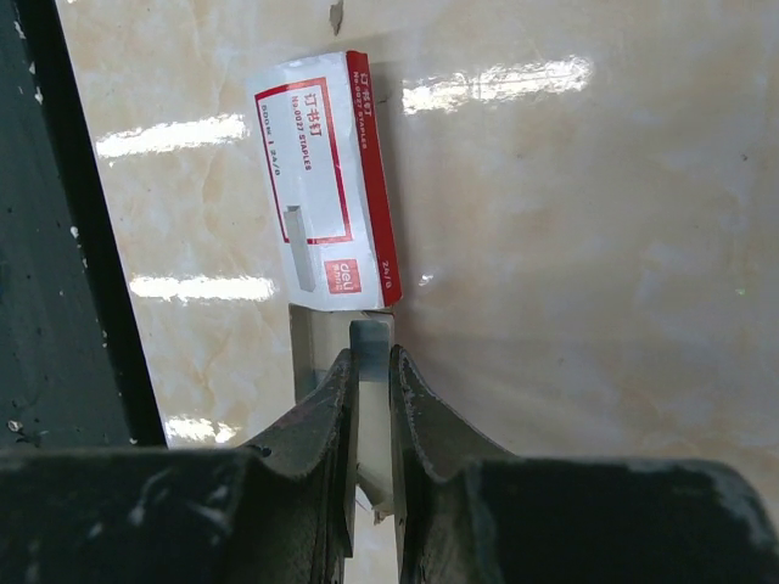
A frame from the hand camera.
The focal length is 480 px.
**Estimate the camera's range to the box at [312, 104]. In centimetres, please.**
12.2 centimetres.

